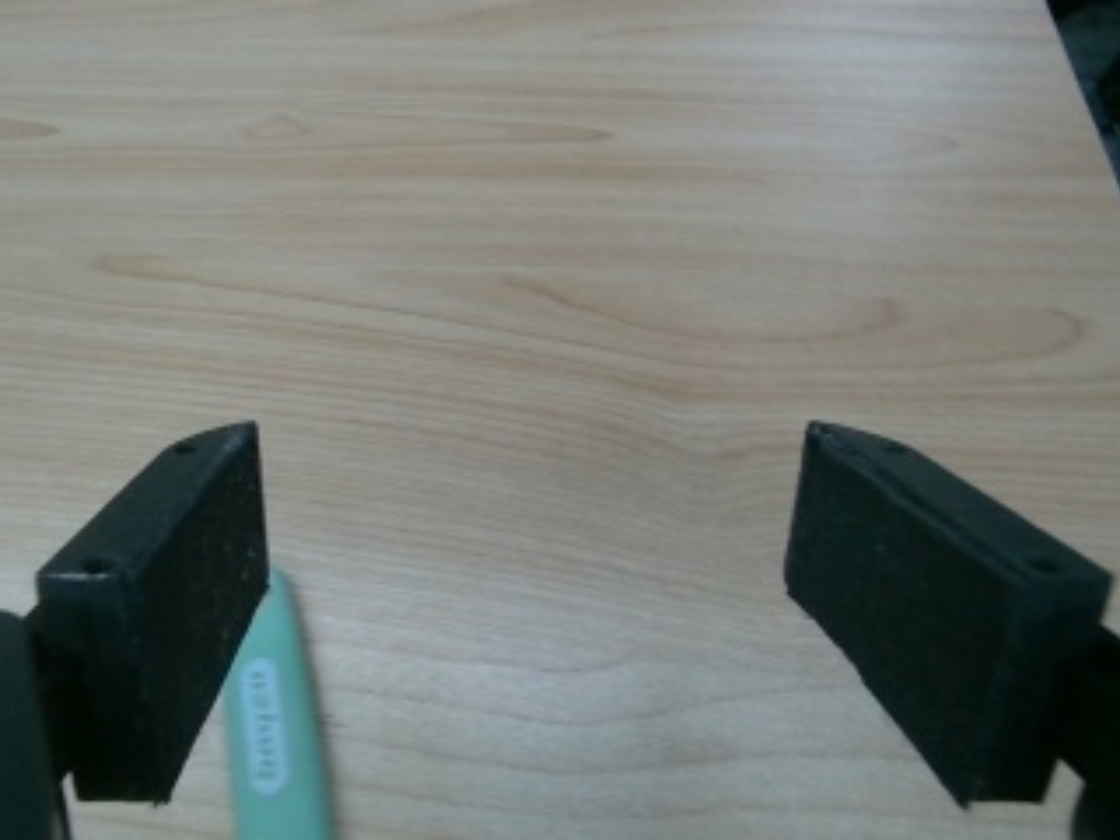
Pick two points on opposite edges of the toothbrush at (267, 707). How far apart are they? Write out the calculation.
Physical span ≈ 1.7 cm
Edge pixels: (227, 712), (317, 703)
Apparent span = √((317 − 227)² + (712 − 703)²) = 90 px
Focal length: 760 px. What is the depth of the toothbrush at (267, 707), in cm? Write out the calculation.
Depth = focal length × physical span / apparent span = 760 × 1.7 / 90 = 14.4 cm
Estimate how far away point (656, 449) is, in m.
0.174
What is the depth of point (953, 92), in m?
0.223
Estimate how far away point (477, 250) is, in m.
0.207
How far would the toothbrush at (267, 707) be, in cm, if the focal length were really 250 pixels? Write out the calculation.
Depth = focal length × physical span / apparent span = 250 × 1.7 / 90 = 4.7 cm
